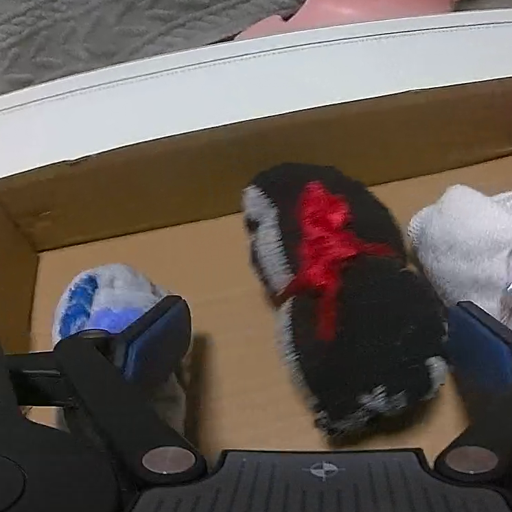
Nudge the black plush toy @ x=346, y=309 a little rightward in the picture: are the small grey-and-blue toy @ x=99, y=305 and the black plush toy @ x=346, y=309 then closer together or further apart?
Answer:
further apart
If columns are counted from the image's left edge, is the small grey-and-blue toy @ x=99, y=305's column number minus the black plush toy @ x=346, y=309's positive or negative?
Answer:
negative
